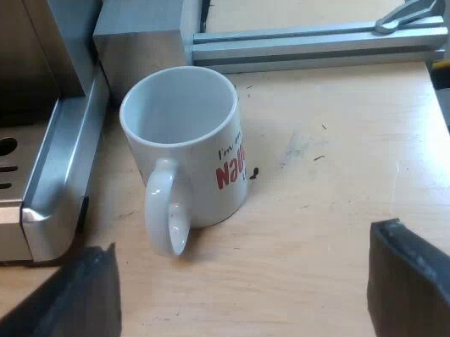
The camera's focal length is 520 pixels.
the white mug overall length: 12.1 cm.
the small lever distance from lens: 48.5 cm.
the thick metal block camera depth: 47.1 cm.
grip width for the white mug: 7.3 cm.
